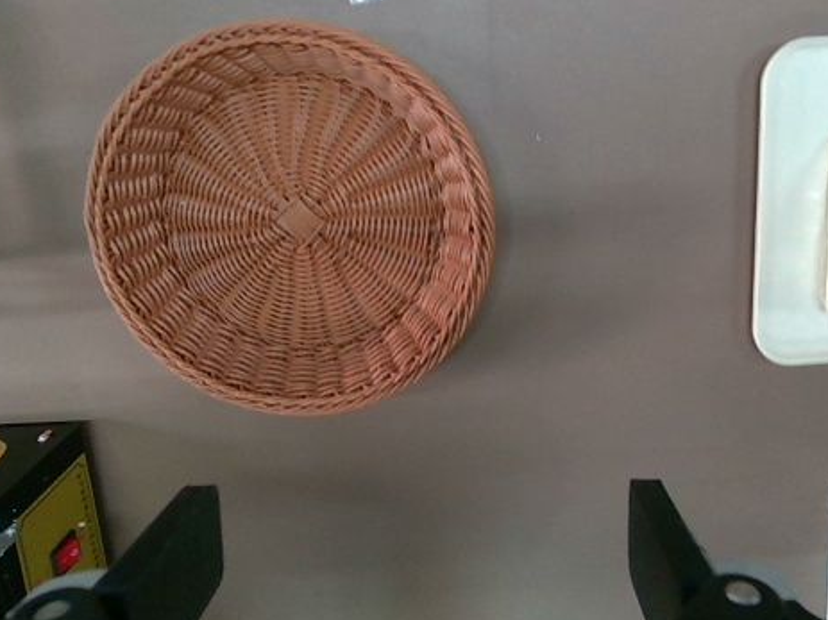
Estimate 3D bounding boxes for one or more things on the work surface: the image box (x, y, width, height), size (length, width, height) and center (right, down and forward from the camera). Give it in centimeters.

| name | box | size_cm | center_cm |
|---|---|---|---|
| brown wicker basket | [86, 21, 409, 394] | [28.6, 28.1, 6.0] | [-8.9, -6.7, 53.3] |

